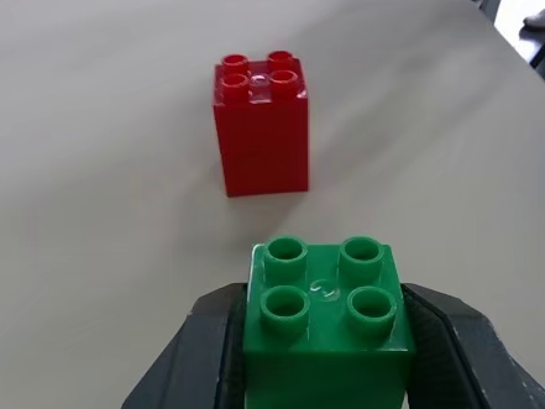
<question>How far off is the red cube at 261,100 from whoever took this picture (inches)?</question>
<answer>6.6 in.</answer>
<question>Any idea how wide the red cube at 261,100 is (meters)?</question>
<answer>0.032 m.</answer>
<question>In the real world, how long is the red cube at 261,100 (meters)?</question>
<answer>0.049 m.</answer>
